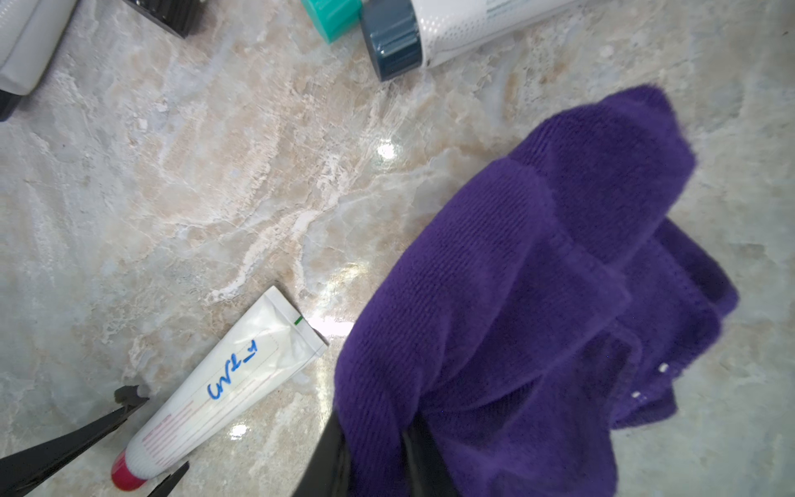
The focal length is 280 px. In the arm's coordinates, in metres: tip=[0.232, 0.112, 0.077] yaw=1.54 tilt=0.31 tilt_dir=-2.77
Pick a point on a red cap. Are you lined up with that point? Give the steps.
Red cap: at (120, 473)
Where the gripper would land: (386, 408)
Error right in the image ≈ -0.192 m
Error up in the image ≈ -0.111 m
Image right, in the arm's axes = (cos(yaw), sin(yaw)) = (cos(1.54), sin(1.54)) = (0.031, 1.000)
Image up, in the arm's axes = (-sin(yaw), cos(yaw)) = (-1.000, 0.031)
Move = error right × image right + error up × image up = -0.192 × (0.031, 1.000) + (-0.111) × (-1.000, 0.031) = (0.105, -0.195) m
New position = tip + move = (0.232, 0.112) + (0.105, -0.195) = (0.337, -0.083) m
Distance to move = √(0.105² + (-0.195)²) = 0.221 m
Lined up (within 0.02 m)? 0.221 ≥ 0.02, so no
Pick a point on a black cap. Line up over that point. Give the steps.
Black cap: at (390, 28)
Where the gripper would land: (386, 408)
Error right in the image ≈ -0.005 m
Error up in the image ≈ 0.127 m
Image right, in the arm's axes = (cos(yaw), sin(yaw)) = (cos(1.54), sin(1.54)) = (0.031, 1.000)
Image up, in the arm's axes = (-sin(yaw), cos(yaw)) = (-1.000, 0.031)
Move = error right × image right + error up × image up = -0.005 × (0.031, 1.000) + 0.127 × (-1.000, 0.031) = (-0.127, -0.001) m
New position = tip + move = (0.232, 0.112) + (-0.127, -0.001) = (0.105, 0.111) m
Distance to move = √((-0.127)² + (-0.001)²) = 0.127 m
Lined up to begin with (within 0.02 m)? 0.127 ≥ 0.02, so no
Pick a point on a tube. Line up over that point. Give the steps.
Tube: at (271, 344)
Where the gripper would land: (386, 408)
Error right in the image ≈ -0.083 m
Error up in the image ≈ -0.022 m (measured in the arm's xy plane; from this camera angle, the point appears above the landing spot)
Image right, in the arm's axes = (cos(yaw), sin(yaw)) = (cos(1.54), sin(1.54)) = (0.031, 1.000)
Image up, in the arm's axes = (-sin(yaw), cos(yaw)) = (-1.000, 0.031)
Move = error right × image right + error up × image up = -0.083 × (0.031, 1.000) + (-0.022) × (-1.000, 0.031) = (0.019, -0.084) m
New position = tip + move = (0.232, 0.112) + (0.019, -0.084) = (0.251, 0.028) m
Distance to move = √(0.019² + (-0.084)²) = 0.086 m
Lined up to begin with (within 0.02 m)? 0.086 ≥ 0.02, so no
